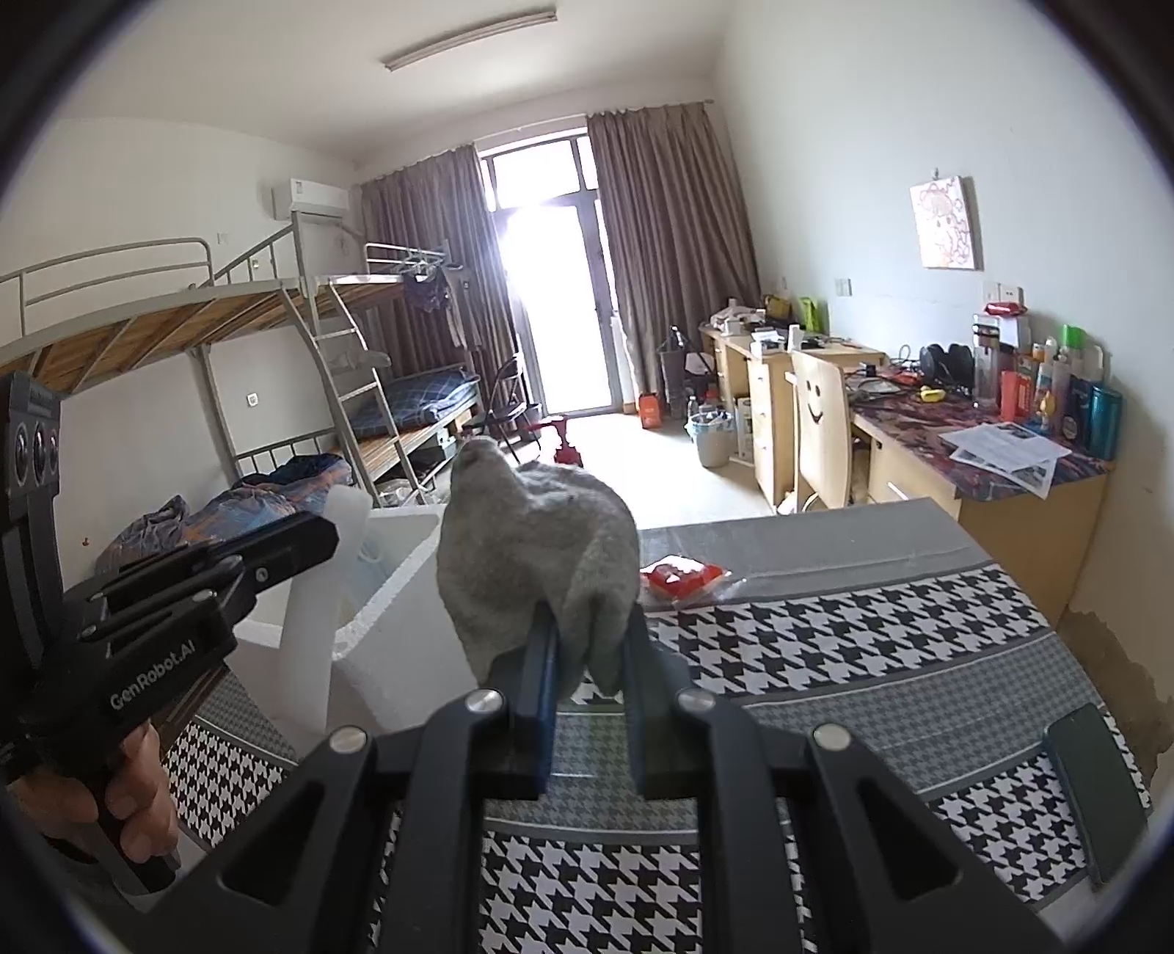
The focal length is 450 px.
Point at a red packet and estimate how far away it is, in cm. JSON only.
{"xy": [683, 574], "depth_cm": 43.6}
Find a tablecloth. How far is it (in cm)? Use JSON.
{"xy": [844, 646], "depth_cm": 33.0}
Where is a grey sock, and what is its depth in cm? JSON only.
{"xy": [536, 536], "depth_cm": 12.7}
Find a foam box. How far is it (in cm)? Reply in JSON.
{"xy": [397, 610], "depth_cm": 23.6}
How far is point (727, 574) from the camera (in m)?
0.437
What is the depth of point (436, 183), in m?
3.078
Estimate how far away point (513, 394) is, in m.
3.356
